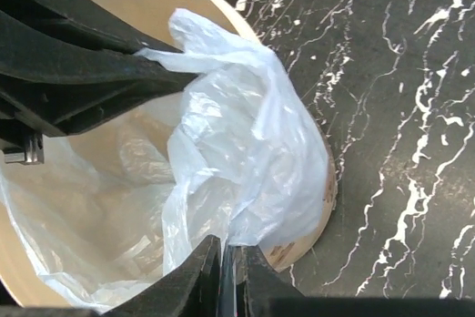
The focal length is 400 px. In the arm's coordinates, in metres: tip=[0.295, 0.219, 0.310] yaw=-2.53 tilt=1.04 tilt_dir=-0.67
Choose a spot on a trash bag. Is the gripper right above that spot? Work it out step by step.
Trash bag: pixel (204, 165)
Where the gripper would land: (357, 238)
Gap right in the image ≈ -0.018 m
Gap up in the image ≈ 0.033 m
Image right, in the arm's axes = (cos(yaw), sin(yaw)) = (cos(-2.53), sin(-2.53)) = (-0.819, -0.574)
Image up, in the arm's axes = (-sin(yaw), cos(yaw)) = (0.574, -0.819)
Move = gap right × image right + gap up × image up = -0.018 × (-0.819, -0.574) + 0.033 × (0.574, -0.819) = (0.034, -0.017) m
New position = tip + move = (0.295, 0.219) + (0.034, -0.017) = (0.329, 0.202) m
Distance to move = √(0.034² + (-0.017)²) = 0.038 m
Lined up (within 0.02 m)? 0.038 ≥ 0.02, so no
